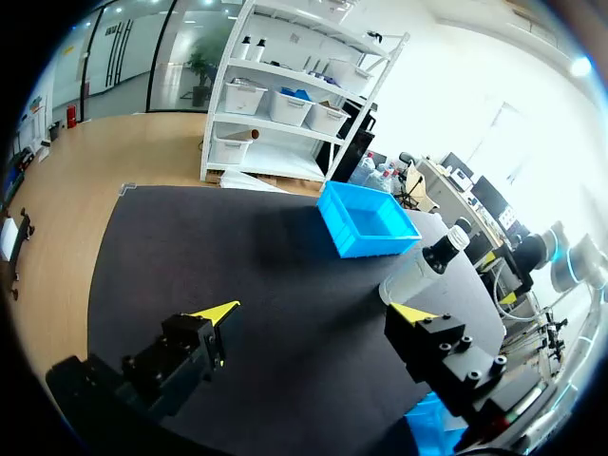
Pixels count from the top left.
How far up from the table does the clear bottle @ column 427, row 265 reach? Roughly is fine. Around 0.19 metres
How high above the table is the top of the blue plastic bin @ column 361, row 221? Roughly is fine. Around 0.07 metres
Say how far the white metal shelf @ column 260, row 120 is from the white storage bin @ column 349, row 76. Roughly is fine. Around 0.73 metres
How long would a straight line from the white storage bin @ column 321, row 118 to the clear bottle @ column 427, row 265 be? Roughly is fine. Around 1.39 metres
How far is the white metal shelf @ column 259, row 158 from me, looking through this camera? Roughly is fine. Around 1.59 metres
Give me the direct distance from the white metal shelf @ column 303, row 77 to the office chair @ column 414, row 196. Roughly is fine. Around 1.47 metres
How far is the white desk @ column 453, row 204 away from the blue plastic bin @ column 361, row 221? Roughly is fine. Around 2.37 metres
